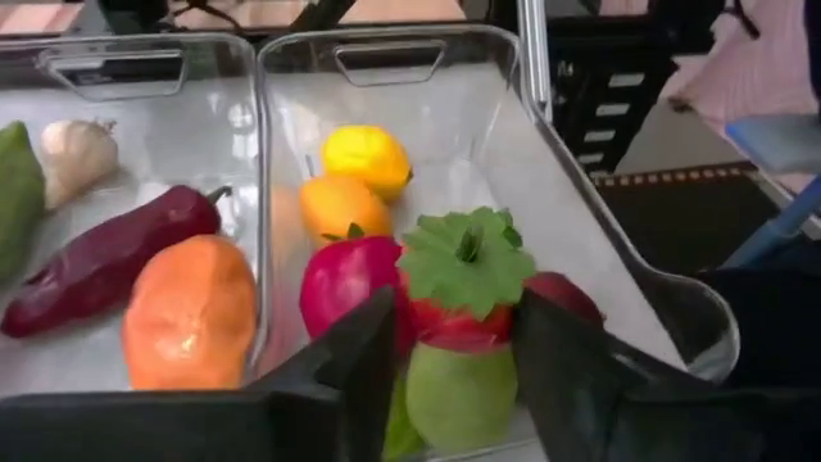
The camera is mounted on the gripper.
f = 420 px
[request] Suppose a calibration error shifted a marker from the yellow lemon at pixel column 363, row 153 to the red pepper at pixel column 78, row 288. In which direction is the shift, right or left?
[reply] Left
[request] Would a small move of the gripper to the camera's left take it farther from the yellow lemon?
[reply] No
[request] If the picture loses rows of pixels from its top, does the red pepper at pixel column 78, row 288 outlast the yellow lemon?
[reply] Yes
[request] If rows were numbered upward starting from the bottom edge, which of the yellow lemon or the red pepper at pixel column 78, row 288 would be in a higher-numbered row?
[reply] The yellow lemon
